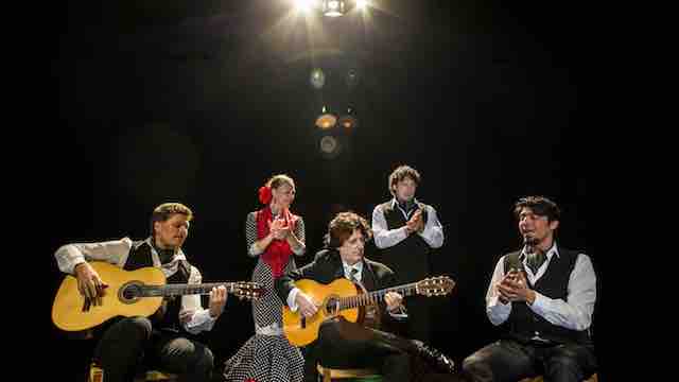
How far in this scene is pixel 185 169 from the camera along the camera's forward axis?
18.4 feet

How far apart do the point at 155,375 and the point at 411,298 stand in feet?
7.04

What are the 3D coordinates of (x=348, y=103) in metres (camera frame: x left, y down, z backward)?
(-0.09, -0.83, -5.98)

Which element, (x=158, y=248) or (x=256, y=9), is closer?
(x=158, y=248)

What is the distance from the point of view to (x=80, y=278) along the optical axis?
12.2 ft

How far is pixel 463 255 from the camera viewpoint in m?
5.66

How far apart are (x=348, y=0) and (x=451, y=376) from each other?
3235 mm

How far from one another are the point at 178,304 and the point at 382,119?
2.85 meters

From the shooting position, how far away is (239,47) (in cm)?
582

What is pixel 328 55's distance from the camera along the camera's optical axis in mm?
5930

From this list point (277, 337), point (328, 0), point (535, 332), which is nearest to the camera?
point (535, 332)

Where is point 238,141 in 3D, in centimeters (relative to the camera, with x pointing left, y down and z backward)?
(93, -45, -581)

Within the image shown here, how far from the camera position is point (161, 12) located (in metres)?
5.59

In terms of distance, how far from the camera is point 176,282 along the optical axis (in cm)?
389

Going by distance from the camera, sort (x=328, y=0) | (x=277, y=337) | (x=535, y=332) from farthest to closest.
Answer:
(x=328, y=0) → (x=277, y=337) → (x=535, y=332)

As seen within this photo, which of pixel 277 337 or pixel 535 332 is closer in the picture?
pixel 535 332

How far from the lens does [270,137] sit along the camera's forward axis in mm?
5895

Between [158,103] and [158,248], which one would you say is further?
[158,103]

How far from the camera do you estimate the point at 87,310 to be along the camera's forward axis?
12.3 ft

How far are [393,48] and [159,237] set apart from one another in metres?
3.04

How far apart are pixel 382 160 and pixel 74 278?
3025 millimetres

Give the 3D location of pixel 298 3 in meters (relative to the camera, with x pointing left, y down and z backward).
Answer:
(0.37, -1.69, -5.70)

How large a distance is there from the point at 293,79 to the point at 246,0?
2.68 feet
